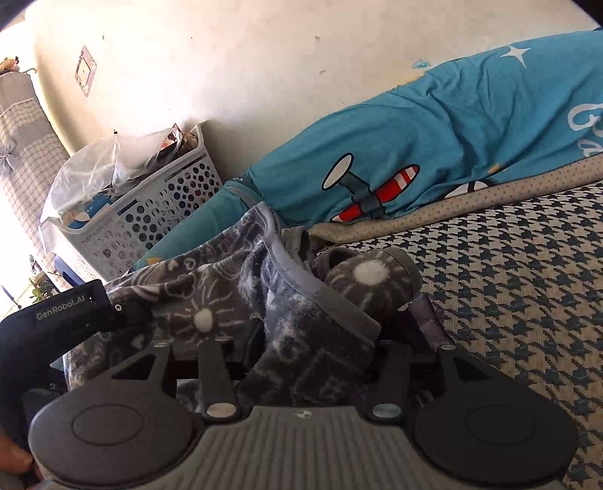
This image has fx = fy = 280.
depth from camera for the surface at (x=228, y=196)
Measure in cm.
Its depth is about 48 cm.
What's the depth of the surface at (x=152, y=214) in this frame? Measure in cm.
Roughly 47 cm from the viewpoint.
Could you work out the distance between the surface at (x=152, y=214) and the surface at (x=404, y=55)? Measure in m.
Roughly 0.52 m in a straight line.
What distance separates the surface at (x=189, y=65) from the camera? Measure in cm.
Depth: 49 cm.
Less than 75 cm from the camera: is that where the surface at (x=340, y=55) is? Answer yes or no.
yes
